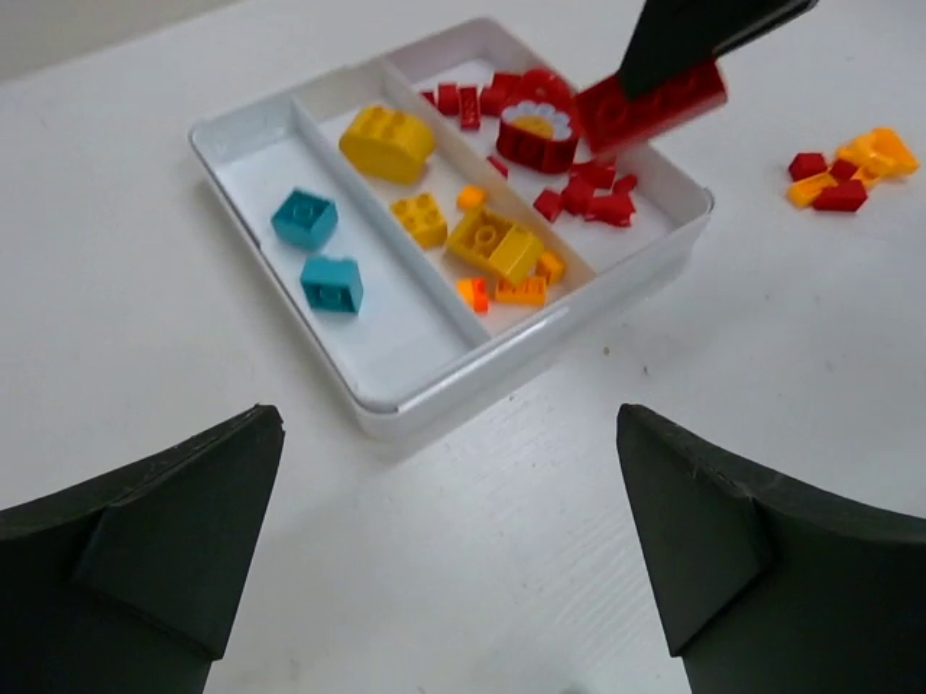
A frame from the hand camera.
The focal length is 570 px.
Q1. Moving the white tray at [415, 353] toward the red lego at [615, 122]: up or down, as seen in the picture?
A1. up

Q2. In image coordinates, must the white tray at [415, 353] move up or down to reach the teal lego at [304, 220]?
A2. up

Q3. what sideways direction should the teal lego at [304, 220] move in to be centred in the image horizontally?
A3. right

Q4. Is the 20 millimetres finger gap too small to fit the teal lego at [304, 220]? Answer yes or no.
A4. yes

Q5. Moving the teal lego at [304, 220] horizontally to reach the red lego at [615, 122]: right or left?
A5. right

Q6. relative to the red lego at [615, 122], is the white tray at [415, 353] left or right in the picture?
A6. left

